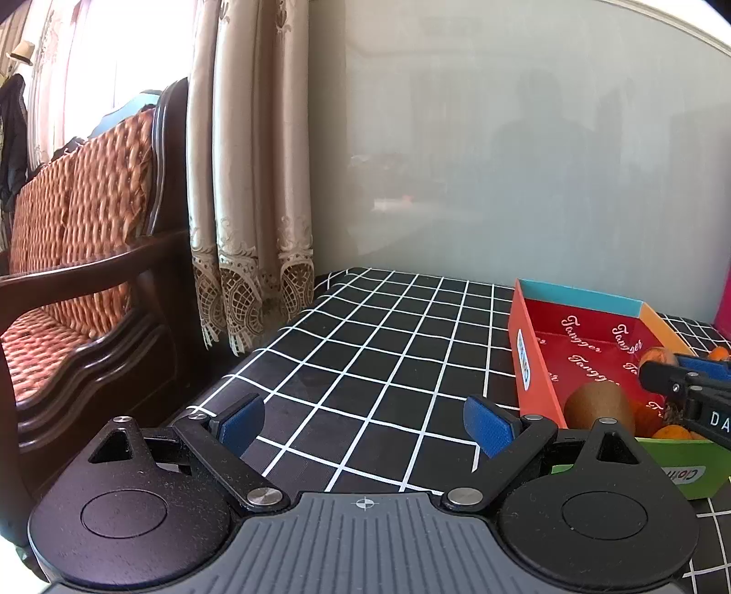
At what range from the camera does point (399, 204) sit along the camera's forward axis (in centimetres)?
54.1

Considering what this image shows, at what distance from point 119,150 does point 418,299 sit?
69.5cm

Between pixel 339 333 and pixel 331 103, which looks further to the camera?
pixel 331 103

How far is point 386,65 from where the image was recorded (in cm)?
45.2

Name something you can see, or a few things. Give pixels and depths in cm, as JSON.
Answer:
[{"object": "table", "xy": [366, 347], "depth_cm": 31.9}]

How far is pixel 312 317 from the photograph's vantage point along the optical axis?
368 millimetres

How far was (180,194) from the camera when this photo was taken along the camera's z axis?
1.772 ft

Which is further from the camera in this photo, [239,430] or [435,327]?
[435,327]

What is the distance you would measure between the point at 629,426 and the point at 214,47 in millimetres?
666

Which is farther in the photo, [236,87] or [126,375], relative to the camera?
[126,375]

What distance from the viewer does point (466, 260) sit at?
53.7cm

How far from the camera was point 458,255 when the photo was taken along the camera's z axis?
1.766 feet

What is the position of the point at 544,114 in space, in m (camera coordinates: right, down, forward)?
(0.274, -0.307, 0.402)

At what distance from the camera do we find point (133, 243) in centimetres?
48.7

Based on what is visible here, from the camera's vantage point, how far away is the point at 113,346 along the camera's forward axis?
19.39 inches

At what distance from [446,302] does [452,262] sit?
14.8cm

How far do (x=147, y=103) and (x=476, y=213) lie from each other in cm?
72.6

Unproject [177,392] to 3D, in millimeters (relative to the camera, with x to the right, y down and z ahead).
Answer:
(-373, 152, 595)
